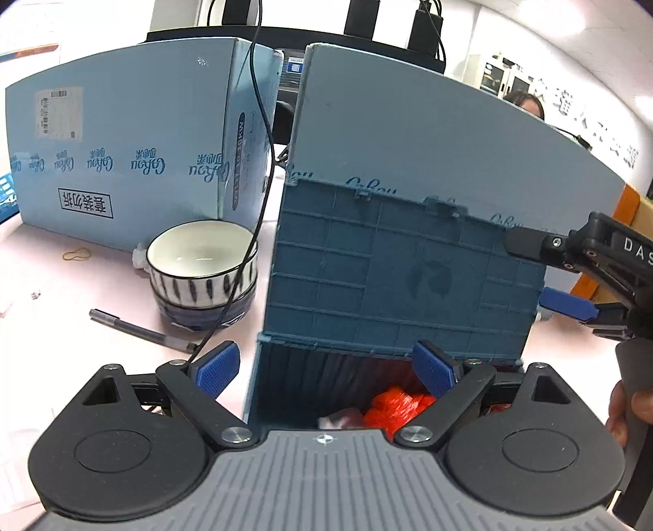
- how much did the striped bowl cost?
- Can't tell the bowl's price from a photo.
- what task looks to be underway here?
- It looks like a gripper is reaching toward a blue crate on a tabletop, maybe to handle it or what's inside.
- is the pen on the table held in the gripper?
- No, it's lying on the table.
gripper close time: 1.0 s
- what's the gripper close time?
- 1.0 s
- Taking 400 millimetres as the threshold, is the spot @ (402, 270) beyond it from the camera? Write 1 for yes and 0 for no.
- 0
